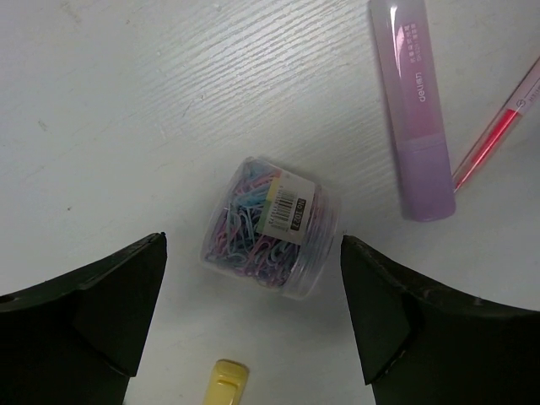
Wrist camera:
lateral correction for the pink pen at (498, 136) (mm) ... 127 to the right
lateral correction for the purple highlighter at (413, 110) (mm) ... 78 to the right
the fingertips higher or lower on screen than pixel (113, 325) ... higher
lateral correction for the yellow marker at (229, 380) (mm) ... 17 to the left
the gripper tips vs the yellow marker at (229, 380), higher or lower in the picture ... higher
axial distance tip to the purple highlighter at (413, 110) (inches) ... 2.2
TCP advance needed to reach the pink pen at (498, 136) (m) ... 0.055
